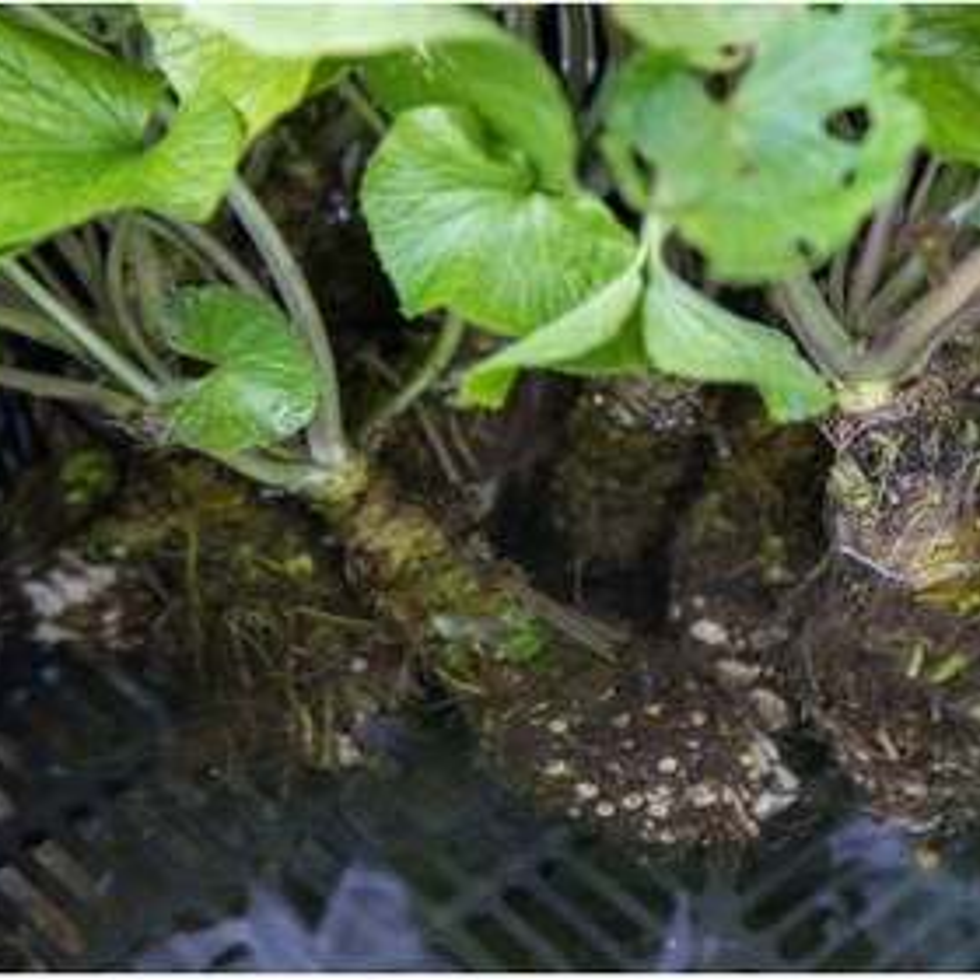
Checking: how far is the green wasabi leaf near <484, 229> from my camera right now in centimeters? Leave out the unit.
75.0
